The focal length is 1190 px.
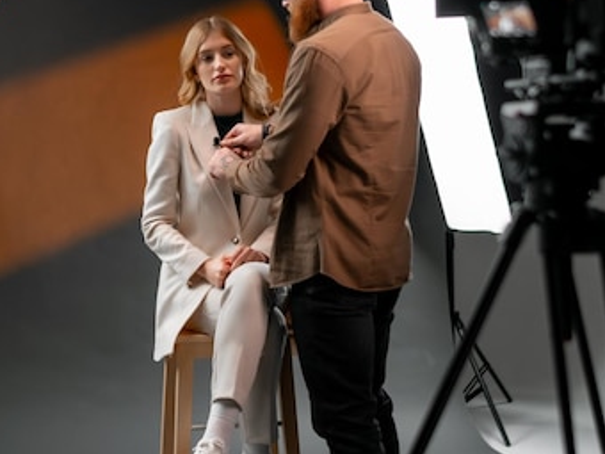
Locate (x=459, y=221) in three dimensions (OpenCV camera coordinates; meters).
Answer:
(0.48, -0.02, 3.66)

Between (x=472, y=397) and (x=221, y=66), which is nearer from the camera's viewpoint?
(x=221, y=66)

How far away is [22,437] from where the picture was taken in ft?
12.0

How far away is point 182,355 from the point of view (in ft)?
8.88

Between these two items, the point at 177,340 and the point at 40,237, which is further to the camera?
the point at 40,237

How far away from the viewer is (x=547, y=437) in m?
4.09

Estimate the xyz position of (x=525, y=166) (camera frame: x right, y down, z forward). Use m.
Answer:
(0.25, -0.07, 1.35)

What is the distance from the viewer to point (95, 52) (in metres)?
3.83

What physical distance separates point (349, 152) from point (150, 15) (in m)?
1.73

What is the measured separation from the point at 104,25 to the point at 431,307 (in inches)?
56.7

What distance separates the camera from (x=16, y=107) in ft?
12.3

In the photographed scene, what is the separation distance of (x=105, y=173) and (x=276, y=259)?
1544 millimetres

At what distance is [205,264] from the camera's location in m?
2.76

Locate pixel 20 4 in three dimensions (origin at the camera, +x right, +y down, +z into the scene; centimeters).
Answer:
(-91, -72, 377)

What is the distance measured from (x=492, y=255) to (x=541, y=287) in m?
0.26

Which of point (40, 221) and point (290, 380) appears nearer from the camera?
point (290, 380)

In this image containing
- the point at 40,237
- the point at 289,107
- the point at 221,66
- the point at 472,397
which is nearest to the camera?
the point at 289,107

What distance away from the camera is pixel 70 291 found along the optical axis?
377cm

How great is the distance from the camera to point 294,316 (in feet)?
7.88

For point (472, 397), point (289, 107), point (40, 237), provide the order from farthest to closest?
point (472, 397)
point (40, 237)
point (289, 107)

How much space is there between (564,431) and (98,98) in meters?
2.81

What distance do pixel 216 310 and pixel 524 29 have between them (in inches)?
58.7

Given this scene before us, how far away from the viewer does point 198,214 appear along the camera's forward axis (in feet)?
9.43
